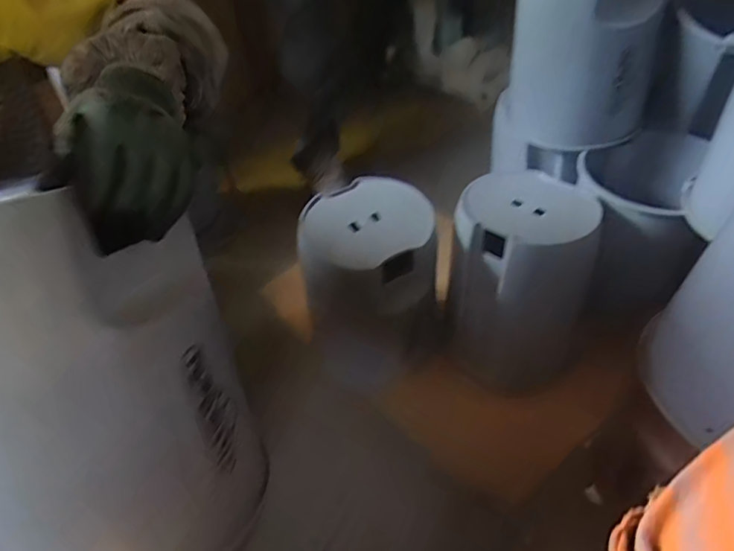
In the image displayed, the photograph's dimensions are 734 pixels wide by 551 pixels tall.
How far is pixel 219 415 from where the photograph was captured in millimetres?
455

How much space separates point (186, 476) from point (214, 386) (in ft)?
0.253

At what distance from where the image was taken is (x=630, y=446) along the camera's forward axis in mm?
763

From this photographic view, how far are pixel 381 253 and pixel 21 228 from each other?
574 millimetres

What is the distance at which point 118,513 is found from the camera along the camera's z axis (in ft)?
1.409

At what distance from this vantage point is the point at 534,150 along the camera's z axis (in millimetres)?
1057

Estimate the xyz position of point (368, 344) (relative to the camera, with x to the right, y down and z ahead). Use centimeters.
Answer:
(0.3, 12.7, 97.4)

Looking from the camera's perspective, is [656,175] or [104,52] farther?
[656,175]

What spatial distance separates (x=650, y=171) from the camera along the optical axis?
3.399 feet

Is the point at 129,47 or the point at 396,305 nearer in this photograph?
the point at 129,47

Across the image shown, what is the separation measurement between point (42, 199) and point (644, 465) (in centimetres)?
77.2

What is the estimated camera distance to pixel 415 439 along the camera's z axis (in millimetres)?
997

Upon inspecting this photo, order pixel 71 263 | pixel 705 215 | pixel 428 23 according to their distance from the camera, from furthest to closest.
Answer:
pixel 428 23, pixel 705 215, pixel 71 263

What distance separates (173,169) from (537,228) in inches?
23.92

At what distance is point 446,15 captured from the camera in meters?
1.868

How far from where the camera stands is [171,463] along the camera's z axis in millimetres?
439

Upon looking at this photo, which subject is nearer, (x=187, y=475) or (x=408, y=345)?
(x=187, y=475)

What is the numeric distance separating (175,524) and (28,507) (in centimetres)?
11.0

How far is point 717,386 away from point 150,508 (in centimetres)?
57.3

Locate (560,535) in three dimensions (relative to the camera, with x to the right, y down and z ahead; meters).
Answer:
(0.307, 0.412, 0.839)

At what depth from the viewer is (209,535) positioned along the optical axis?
0.448 meters

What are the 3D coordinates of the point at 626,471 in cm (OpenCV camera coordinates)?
(37.7, 28.5, 76.9)

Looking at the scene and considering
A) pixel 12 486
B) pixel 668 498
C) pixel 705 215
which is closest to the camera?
pixel 668 498
